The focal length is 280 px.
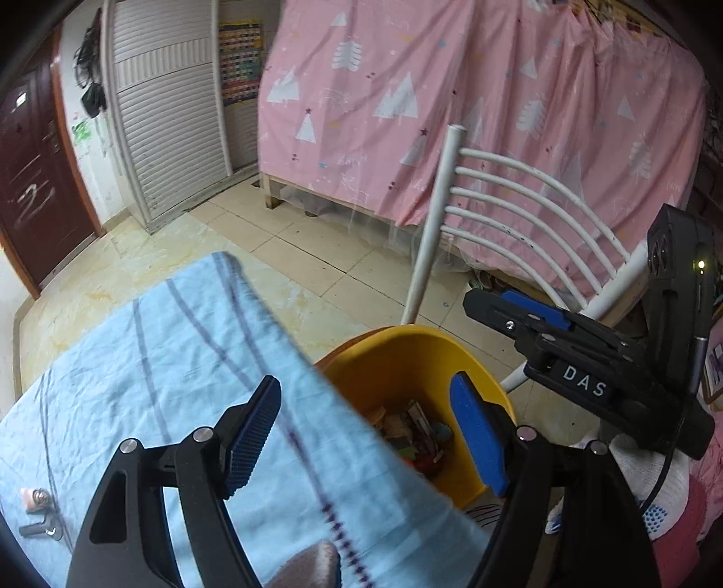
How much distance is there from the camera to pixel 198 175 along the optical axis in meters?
1.548

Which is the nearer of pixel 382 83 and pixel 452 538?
pixel 452 538

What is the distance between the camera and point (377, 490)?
0.139 m

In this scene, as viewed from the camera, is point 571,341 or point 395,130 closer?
point 571,341

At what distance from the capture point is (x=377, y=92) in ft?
2.967

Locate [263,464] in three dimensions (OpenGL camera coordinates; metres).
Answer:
(-0.061, -0.095, -0.142)

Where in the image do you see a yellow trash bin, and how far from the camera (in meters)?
(407, 358), 0.381 meters

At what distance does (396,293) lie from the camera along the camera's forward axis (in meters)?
1.258

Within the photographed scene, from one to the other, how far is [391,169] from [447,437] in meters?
1.017

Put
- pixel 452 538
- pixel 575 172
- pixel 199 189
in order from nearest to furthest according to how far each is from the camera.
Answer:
1. pixel 452 538
2. pixel 575 172
3. pixel 199 189

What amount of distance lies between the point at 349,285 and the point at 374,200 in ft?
1.321

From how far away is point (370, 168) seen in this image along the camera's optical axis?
3.621ft

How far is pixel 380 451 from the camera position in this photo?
0.157m

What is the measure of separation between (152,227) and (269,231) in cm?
91.0

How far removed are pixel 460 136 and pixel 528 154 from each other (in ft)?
2.472

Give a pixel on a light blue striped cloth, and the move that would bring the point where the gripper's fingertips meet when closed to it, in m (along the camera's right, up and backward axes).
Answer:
(172, 362), offset (-0.147, -0.007, -0.044)

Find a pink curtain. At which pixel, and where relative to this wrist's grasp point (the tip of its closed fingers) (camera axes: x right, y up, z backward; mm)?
(452, 100), offset (336, 818, -661)

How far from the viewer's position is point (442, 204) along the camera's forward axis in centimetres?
42.6

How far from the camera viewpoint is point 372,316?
1166mm

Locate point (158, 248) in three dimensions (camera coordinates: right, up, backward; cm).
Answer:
(-128.3, 37.3, -136.3)
